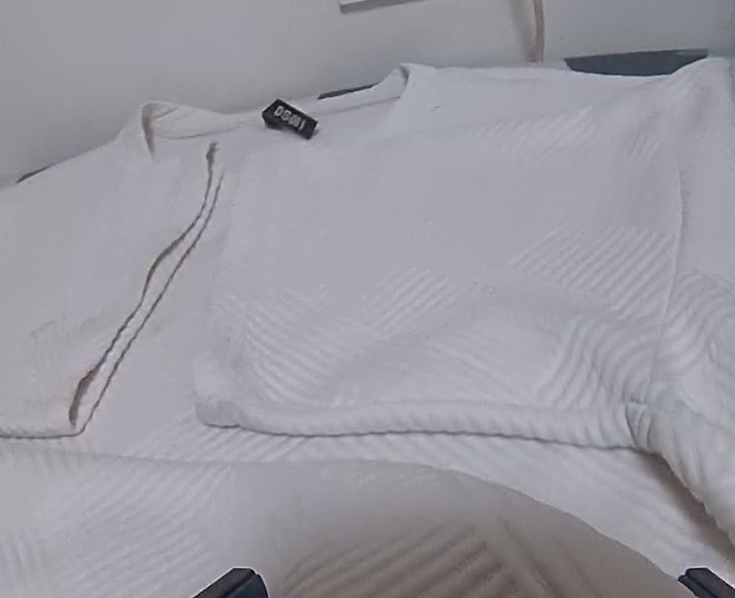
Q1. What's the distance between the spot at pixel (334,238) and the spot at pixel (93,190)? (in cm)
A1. 20.3 centimeters

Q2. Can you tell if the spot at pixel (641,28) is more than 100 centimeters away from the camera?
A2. no

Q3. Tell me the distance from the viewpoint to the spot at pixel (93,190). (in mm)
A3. 457 millimeters

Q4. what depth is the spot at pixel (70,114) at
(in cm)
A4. 57.2 centimeters

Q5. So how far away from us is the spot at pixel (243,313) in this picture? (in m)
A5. 0.311 meters

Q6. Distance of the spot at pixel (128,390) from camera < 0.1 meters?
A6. no

